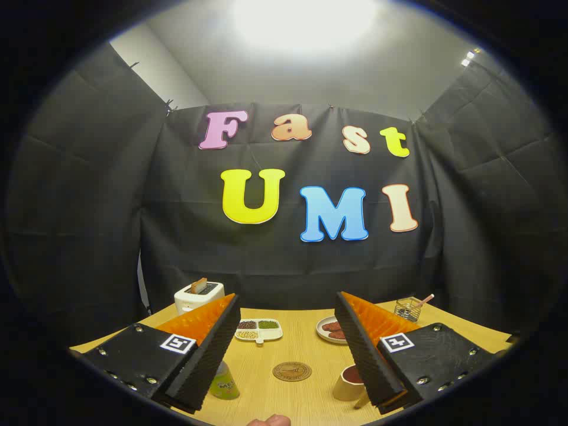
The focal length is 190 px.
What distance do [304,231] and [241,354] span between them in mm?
613

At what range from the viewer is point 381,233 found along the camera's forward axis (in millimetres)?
840

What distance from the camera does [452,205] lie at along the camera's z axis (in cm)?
72.1

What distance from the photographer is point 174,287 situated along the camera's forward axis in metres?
0.76

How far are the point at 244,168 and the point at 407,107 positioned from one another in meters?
1.84

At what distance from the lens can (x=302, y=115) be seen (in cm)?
95.0

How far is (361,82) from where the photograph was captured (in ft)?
4.36

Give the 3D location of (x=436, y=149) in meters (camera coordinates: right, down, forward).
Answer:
(0.897, -0.450, 0.827)

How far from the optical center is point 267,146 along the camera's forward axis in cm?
90.7

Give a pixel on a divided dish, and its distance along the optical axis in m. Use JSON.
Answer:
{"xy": [258, 329], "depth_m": 0.507}

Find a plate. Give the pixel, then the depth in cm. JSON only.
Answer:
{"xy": [332, 329], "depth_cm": 48.3}

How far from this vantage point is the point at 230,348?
1.273 ft

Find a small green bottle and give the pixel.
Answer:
(223, 381)

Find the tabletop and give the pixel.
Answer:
(296, 396)

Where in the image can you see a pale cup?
[348,384]

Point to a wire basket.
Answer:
(408, 307)

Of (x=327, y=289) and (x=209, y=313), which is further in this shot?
(x=327, y=289)

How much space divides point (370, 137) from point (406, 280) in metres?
0.90

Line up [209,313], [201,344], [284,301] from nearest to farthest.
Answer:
[201,344] < [209,313] < [284,301]

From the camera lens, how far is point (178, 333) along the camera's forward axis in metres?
0.07

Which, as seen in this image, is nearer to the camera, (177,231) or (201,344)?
(201,344)

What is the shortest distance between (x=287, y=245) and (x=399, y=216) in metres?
0.58

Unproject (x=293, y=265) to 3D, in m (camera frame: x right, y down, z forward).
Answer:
(0.042, 0.259, 0.809)
